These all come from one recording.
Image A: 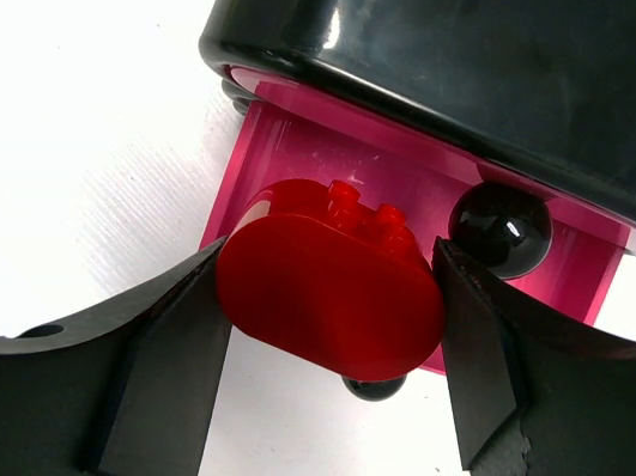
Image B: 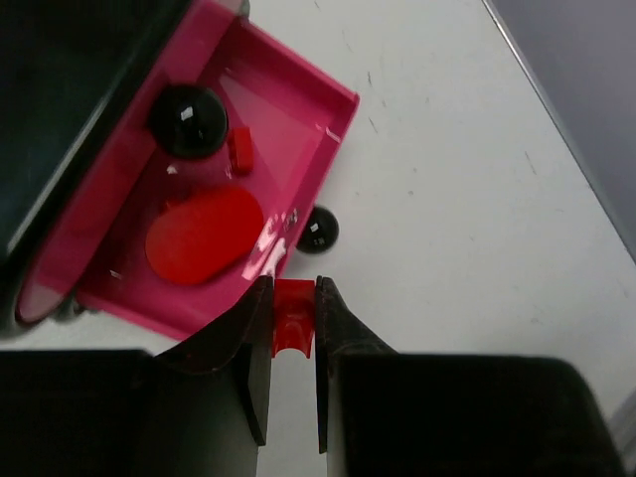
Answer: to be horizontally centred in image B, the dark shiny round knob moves right.
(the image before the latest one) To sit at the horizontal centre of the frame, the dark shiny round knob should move left.
